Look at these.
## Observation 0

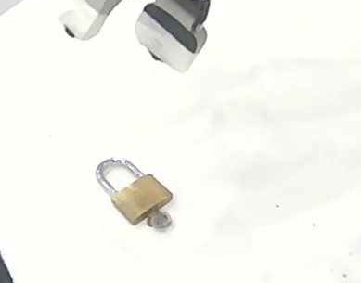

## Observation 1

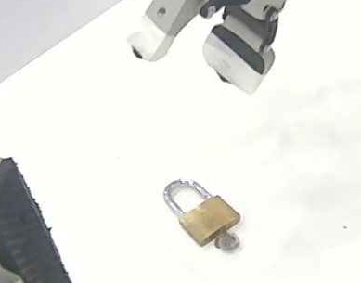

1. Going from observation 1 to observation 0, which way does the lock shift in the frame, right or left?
left
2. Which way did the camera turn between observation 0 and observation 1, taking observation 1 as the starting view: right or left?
right
